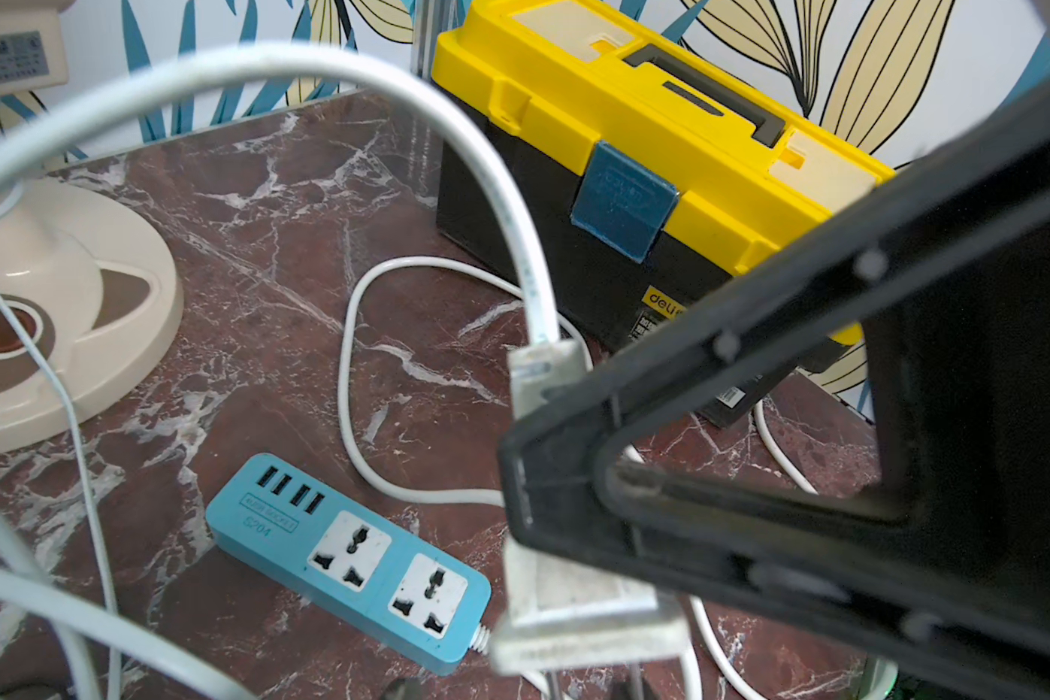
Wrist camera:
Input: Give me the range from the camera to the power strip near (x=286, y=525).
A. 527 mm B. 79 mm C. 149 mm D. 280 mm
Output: D
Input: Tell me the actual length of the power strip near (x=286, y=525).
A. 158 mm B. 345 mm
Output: A
